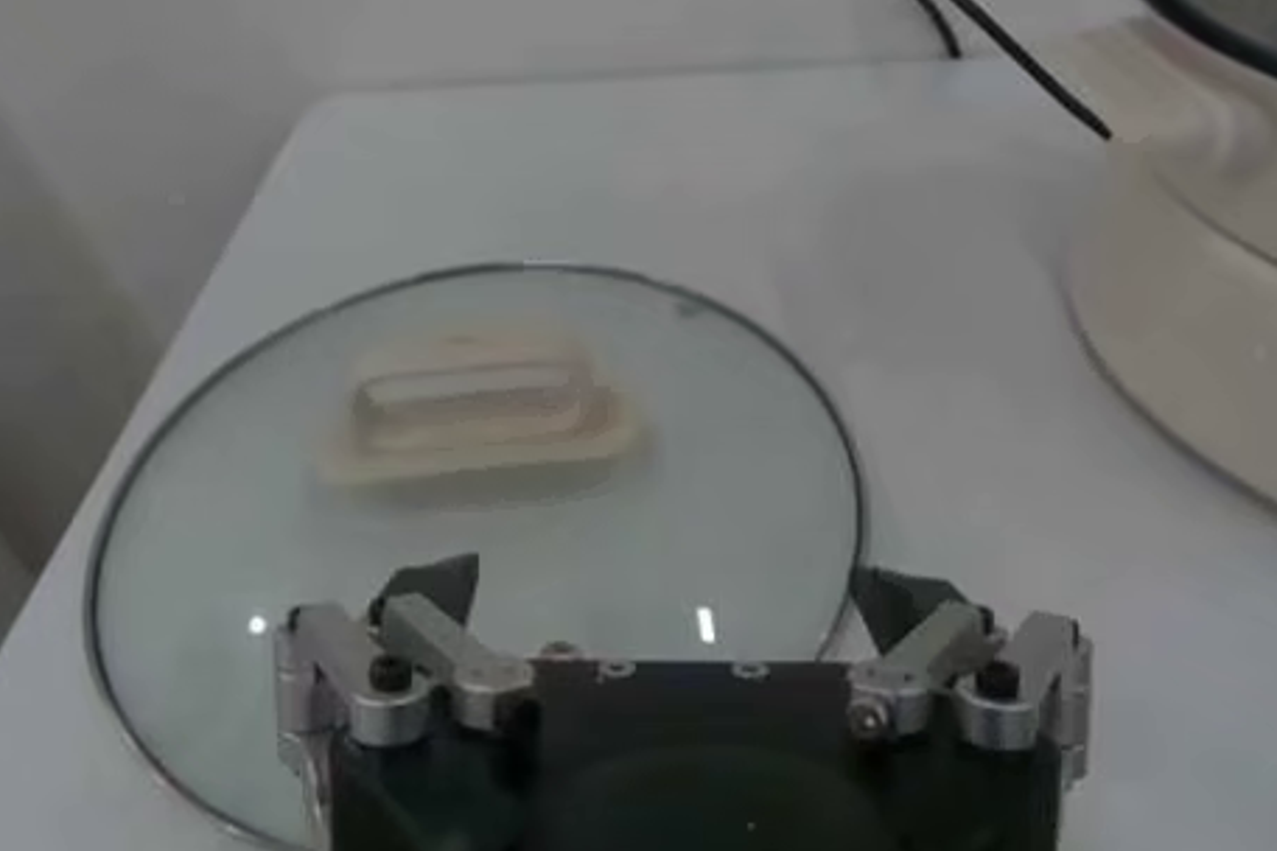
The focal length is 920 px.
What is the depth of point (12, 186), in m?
0.672
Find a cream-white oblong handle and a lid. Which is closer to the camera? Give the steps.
Cream-white oblong handle: at (1183, 121), depth ≈ 28.7 cm
Lid: at (634, 466), depth ≈ 35.6 cm
Comparison: 28.7 < 35.6
Answer: cream-white oblong handle
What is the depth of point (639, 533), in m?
0.331
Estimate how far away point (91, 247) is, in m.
0.708
